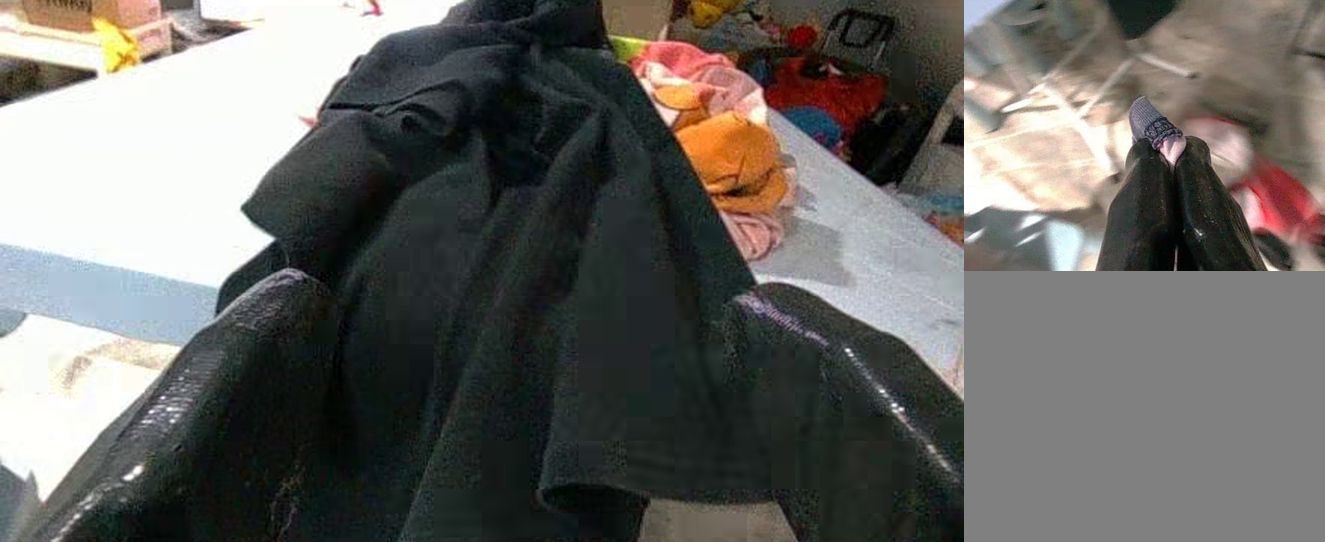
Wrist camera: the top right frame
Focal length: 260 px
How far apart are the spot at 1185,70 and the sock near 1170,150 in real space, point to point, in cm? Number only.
90.4
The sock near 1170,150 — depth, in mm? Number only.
78
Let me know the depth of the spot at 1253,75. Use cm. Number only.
91.7
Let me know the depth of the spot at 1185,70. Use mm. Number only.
939
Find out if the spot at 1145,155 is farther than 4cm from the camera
yes
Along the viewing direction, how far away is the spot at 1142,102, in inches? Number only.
3.9
